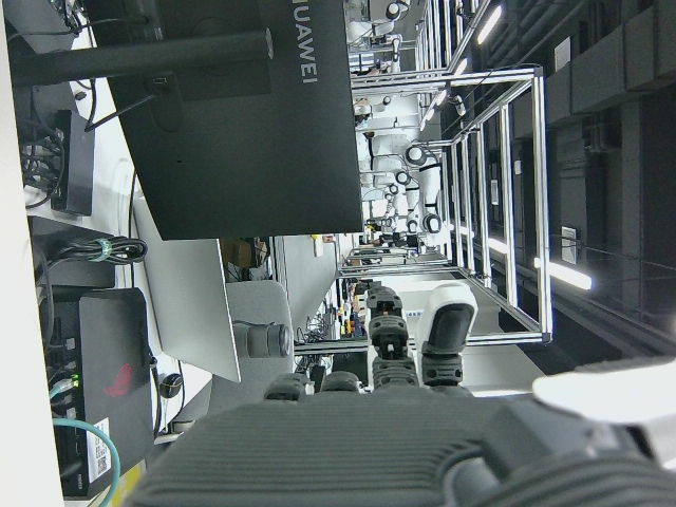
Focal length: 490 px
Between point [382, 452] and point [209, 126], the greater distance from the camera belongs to point [209, 126].
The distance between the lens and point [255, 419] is 9.3 cm.
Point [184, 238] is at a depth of 75.2 cm.
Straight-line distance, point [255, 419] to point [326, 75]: 56.7 cm.
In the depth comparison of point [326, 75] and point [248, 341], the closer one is point [326, 75].
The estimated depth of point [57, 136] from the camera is 65.3 cm.
